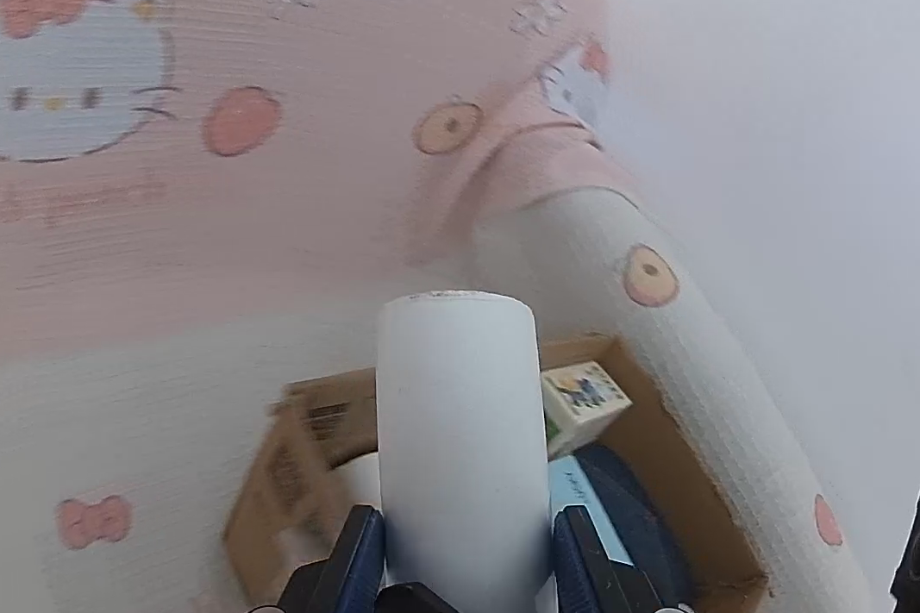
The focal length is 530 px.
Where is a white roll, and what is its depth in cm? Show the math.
Location: (460, 433)
Edges: (379, 491), (549, 483)
Size in the image = sqrt((549 - 379)**2 + (491 - 483)**2) = 170 px
True size ~ 4.0 cm
Depth = focal length * true size / size in the image = 530 * 4.0 / 170 = 12.5 cm
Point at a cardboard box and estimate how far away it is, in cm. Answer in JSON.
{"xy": [695, 502], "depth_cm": 41.2}
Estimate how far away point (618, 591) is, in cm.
9.0
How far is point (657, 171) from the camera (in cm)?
50.2
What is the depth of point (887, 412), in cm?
47.9
